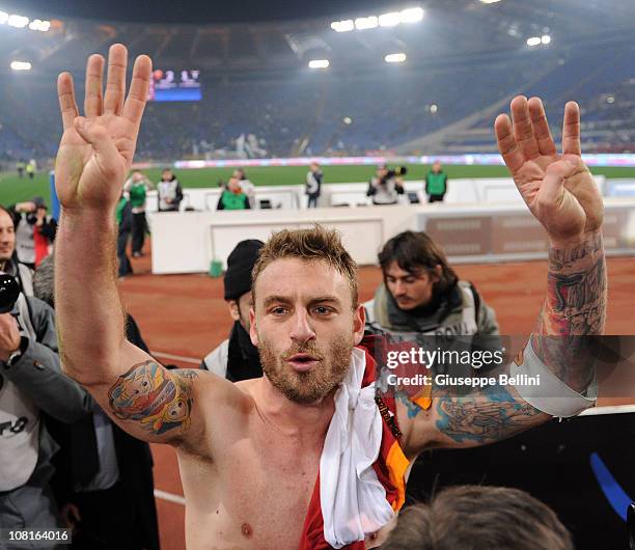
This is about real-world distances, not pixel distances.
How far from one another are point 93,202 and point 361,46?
52516 mm

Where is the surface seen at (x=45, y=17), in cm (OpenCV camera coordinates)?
(-1571, -1487, 3750)

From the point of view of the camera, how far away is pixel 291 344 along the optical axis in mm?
1824

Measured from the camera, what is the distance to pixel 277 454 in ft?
6.58

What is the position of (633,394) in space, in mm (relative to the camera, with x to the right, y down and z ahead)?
(895, 339, 1841)

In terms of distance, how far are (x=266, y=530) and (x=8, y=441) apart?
4.68 feet

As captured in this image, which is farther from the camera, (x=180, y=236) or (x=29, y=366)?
(x=180, y=236)

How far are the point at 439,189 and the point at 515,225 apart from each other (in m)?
4.21

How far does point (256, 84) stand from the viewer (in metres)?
52.9

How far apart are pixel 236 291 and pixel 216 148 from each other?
49166 mm

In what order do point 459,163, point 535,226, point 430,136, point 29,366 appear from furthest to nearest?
point 430,136
point 459,163
point 535,226
point 29,366

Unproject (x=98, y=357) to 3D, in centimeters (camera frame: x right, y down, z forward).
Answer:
(-58, 22, 170)

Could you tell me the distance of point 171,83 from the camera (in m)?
46.6

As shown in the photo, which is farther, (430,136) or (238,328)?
(430,136)

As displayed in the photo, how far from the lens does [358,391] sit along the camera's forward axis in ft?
6.44

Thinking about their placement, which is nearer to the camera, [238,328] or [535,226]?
[238,328]

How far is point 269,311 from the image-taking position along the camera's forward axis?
1.90 meters

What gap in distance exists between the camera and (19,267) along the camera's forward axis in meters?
4.12

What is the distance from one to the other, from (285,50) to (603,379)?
52754mm

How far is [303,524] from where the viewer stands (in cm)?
192

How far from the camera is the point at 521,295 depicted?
10930 mm

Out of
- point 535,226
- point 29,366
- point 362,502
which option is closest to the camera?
point 362,502

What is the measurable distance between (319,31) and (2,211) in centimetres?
4812
